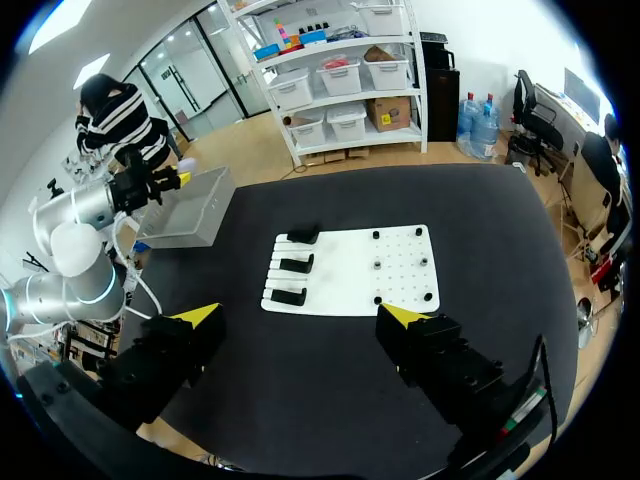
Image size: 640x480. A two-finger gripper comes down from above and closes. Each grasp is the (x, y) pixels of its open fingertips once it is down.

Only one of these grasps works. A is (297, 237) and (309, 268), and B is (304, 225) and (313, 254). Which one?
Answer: B

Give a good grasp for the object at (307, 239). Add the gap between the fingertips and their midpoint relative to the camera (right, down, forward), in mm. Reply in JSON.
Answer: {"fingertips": [[303, 253], [307, 228]], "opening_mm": 56, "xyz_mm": [-4, 13, 398]}

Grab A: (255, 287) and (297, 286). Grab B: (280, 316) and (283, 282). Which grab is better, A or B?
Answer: B

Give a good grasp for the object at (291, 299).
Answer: [[290, 312], [292, 288]]

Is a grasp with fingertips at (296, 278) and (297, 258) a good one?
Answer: Yes

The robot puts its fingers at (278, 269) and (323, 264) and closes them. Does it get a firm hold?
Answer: Yes

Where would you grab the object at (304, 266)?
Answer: [[298, 279], [301, 257]]

